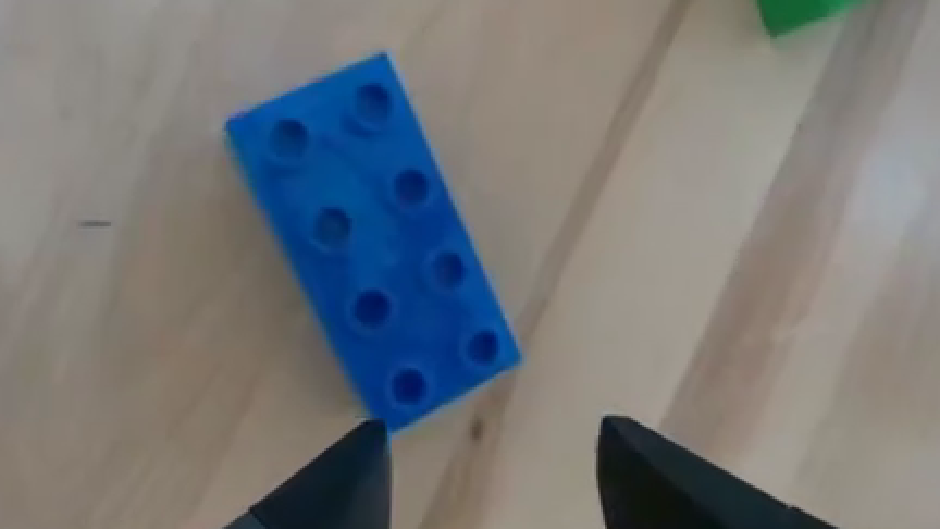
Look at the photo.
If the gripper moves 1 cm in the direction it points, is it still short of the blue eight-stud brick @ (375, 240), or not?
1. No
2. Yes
2
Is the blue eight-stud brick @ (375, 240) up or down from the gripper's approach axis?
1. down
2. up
2
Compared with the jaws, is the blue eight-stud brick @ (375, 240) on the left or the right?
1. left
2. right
1
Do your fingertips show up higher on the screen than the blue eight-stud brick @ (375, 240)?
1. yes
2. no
2
